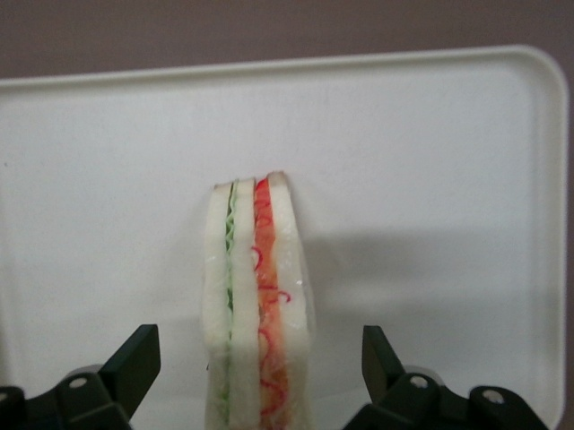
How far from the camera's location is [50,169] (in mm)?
218

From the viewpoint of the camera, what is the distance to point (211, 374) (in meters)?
0.145

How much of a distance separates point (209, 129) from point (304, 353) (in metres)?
0.146

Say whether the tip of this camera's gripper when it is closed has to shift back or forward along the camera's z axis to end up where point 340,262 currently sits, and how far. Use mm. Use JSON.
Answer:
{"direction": "forward", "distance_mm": 65}

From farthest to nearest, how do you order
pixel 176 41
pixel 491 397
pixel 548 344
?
1. pixel 548 344
2. pixel 176 41
3. pixel 491 397

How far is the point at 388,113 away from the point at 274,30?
8.8cm

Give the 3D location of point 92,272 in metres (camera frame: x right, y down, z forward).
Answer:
(-0.128, 0.035, 0.226)

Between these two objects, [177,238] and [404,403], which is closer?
[404,403]

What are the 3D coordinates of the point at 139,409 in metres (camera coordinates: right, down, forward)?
(-0.102, 0.129, 0.234)

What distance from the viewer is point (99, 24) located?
21.2cm

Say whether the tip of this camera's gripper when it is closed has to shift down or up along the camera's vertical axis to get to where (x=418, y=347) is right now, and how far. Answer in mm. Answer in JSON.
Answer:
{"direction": "down", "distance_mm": 34}

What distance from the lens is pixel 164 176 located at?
220 millimetres

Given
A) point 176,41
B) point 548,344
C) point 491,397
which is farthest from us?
point 548,344

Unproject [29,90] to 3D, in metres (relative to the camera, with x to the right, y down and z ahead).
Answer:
(-0.160, -0.080, 0.212)

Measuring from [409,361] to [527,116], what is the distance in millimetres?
179

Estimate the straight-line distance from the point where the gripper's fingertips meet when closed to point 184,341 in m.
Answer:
0.094

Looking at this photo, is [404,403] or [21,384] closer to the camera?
[404,403]

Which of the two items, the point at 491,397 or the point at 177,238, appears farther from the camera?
the point at 177,238

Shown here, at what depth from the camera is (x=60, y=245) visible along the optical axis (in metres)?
0.223

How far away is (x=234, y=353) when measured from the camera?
141mm

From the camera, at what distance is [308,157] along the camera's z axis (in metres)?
0.221

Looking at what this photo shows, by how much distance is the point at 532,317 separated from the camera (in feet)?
0.771

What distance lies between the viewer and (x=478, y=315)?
0.768 ft

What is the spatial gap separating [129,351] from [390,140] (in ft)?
0.604

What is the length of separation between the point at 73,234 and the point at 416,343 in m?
0.237

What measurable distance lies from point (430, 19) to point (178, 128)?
0.171m

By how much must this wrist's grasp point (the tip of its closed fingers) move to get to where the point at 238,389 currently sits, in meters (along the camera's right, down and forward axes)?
(-0.009, 0.017, -0.022)
